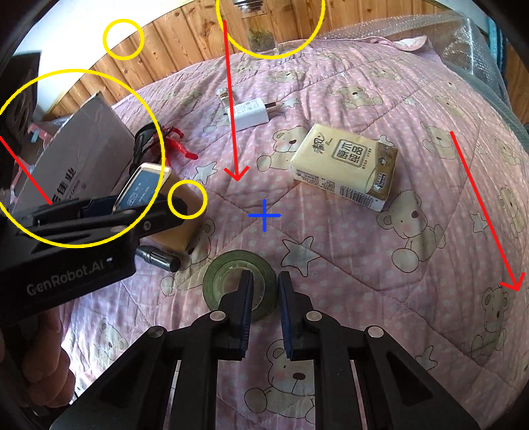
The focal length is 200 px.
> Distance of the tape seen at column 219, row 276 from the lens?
Roughly 12.6 cm.
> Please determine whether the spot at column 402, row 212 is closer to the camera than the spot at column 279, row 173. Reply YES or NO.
YES.
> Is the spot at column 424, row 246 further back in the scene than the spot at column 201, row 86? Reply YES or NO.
NO.
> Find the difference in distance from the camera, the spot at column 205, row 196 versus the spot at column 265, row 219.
Roughly 2.5 cm.
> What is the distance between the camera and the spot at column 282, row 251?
Roughly 13.8 cm.
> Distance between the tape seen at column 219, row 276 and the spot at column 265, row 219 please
Roughly 5.4 cm.
